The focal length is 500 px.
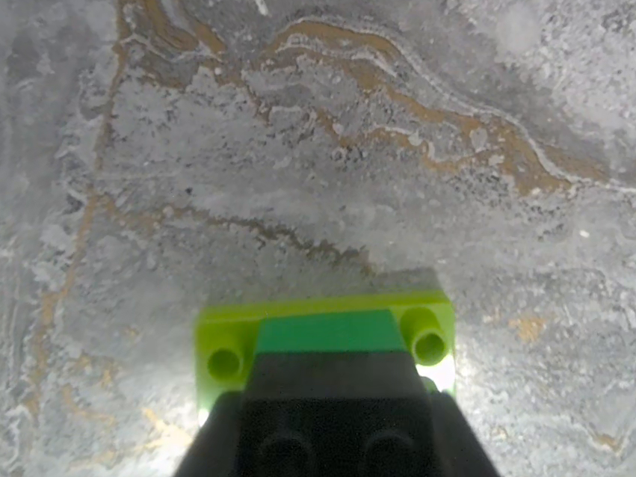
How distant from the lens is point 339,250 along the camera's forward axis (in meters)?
0.125

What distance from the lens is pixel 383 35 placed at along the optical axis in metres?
0.111

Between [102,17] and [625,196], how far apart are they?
13.2 centimetres

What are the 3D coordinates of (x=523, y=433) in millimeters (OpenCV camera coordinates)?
(54, 46, 139)

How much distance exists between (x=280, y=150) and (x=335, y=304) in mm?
38

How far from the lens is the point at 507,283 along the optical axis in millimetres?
128

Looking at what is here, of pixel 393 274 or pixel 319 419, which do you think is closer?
pixel 319 419

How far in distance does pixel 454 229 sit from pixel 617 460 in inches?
2.94

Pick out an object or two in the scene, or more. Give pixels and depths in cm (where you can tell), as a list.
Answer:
- longer lime brick [430,328]: 12.1 cm
- black lego brick [334,461]: 8.9 cm
- green brick [322,334]

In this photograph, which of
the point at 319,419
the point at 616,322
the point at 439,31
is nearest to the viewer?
the point at 319,419

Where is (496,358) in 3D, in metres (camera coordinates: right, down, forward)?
(0.046, 0.027, 0.133)

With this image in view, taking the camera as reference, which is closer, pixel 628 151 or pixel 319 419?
pixel 319 419

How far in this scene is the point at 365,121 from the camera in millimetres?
116

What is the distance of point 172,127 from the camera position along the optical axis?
11.6 cm

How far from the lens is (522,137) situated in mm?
118

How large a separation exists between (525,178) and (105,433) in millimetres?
119

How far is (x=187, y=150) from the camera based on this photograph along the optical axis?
0.118 metres

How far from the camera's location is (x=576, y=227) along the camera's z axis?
12.5 centimetres
